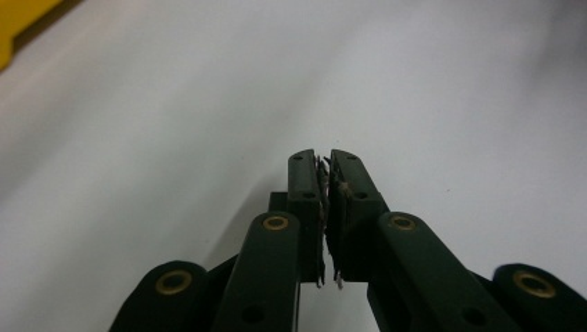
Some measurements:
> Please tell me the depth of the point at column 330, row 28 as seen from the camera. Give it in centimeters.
About 16.5 cm
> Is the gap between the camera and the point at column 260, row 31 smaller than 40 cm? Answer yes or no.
Yes
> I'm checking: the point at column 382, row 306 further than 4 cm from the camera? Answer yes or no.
Yes
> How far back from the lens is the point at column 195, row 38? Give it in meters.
About 0.156 m
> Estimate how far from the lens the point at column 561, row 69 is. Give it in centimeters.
About 16.6 cm
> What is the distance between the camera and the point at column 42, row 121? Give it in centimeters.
About 13.1 cm
